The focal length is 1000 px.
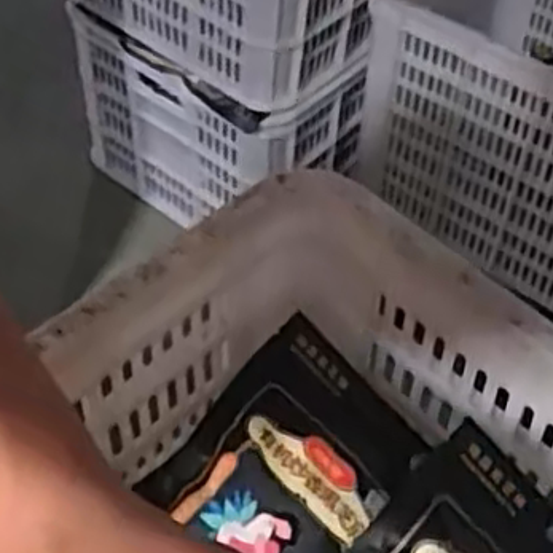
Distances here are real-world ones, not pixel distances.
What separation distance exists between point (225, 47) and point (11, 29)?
69.0cm

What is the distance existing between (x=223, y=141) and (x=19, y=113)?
56.0cm

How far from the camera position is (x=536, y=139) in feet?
3.87

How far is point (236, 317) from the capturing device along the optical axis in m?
0.57

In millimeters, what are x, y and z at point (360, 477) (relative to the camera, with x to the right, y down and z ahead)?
(44, 105, 542)

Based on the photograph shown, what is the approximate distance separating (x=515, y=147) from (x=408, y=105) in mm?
166

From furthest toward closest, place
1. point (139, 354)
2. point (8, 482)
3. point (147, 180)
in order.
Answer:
point (147, 180) > point (139, 354) > point (8, 482)

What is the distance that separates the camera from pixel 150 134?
146.9 cm

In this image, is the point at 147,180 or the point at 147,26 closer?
the point at 147,26

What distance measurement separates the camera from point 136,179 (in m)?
1.59

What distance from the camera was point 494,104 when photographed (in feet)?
3.85

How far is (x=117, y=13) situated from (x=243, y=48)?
9.01 inches

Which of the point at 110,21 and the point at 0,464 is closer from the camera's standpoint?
the point at 0,464

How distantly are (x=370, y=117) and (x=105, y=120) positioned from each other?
1.427 ft

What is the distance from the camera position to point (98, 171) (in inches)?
64.81

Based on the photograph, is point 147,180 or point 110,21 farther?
point 147,180

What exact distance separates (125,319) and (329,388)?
0.444ft

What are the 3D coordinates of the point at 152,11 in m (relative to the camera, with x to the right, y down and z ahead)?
(-0.164, -0.350, 1.285)

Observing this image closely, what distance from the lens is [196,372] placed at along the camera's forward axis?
22.41 inches

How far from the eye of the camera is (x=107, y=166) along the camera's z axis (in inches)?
63.52

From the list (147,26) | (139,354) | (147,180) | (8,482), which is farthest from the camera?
(147,180)

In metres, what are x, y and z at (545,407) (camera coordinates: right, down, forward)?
(0.125, 0.060, 0.478)

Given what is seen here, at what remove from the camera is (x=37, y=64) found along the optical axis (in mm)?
1732
